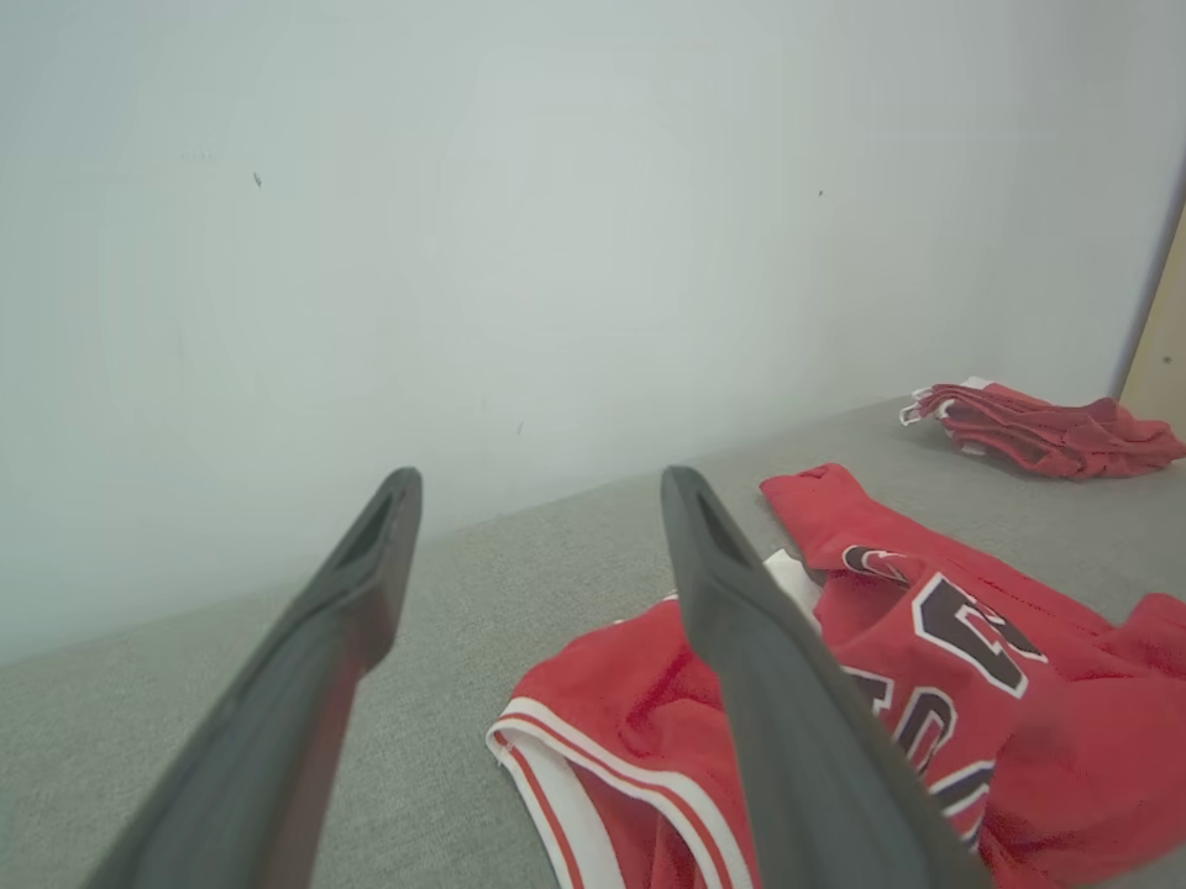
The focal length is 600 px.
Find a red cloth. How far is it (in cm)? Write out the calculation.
Pixel: (1069, 442)
Opposite edges: (1042, 473), (1051, 406)
Span in the image = sqrt((1051 - 1042)^2 + (473 - 406)^2) = 68 px
True span ≈ 5.0 cm
Distance = focal length * true span / span in the image = 600 * 5.0 / 68 = 44.1 cm
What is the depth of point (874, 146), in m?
0.662
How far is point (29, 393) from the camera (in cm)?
41.5
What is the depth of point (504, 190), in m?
0.510
